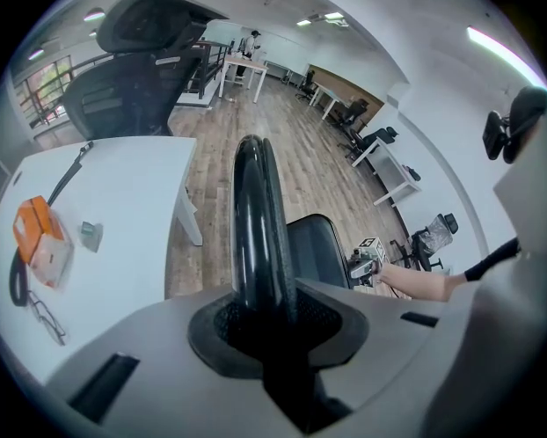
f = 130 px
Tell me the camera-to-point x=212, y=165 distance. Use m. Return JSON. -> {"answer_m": 1.15}
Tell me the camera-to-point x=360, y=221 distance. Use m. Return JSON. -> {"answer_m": 1.61}
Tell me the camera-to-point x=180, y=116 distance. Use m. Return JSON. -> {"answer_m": 1.30}
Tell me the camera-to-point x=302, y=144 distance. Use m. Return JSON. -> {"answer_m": 1.93}
